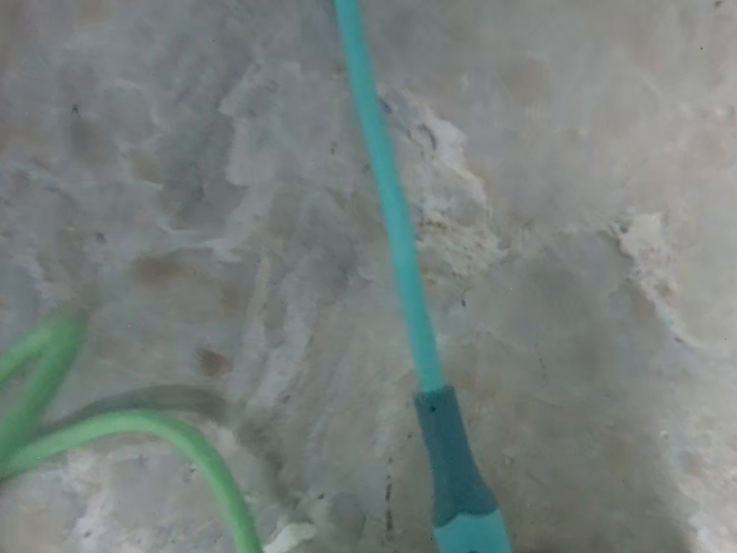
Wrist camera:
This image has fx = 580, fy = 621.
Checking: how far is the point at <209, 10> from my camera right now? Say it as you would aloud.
twelve centimetres
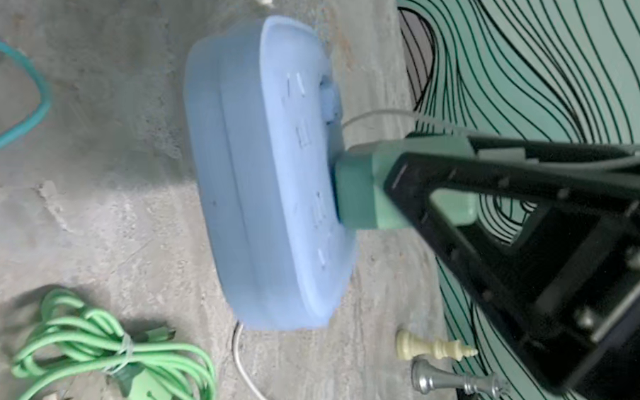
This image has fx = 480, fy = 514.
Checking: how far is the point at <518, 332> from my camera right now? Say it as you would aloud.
seventeen centimetres
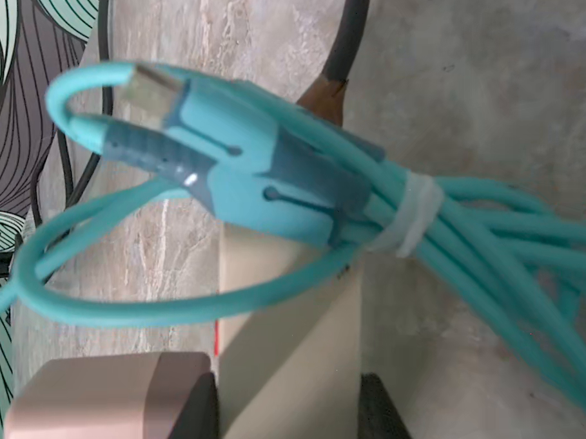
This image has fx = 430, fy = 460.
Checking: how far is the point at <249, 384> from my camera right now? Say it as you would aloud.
eight centimetres
